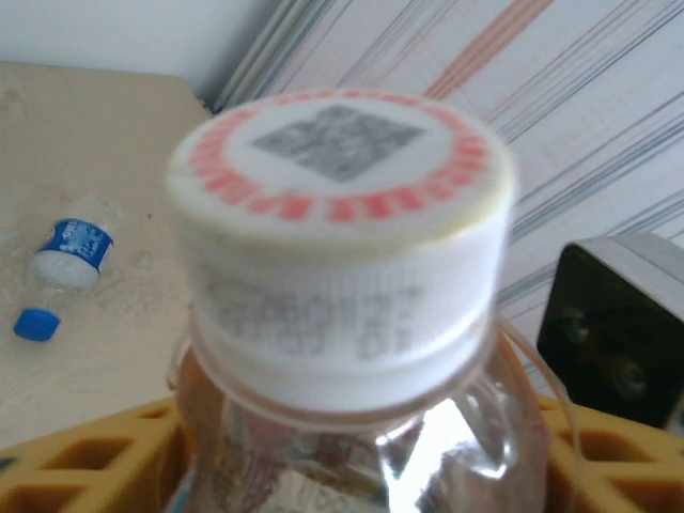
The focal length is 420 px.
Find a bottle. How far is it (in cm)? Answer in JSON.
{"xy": [65, 267], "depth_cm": 38.3}
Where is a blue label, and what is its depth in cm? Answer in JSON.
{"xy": [77, 237], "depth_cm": 39.7}
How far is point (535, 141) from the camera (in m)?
0.55
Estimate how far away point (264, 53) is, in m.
0.70
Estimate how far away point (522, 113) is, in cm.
54.7
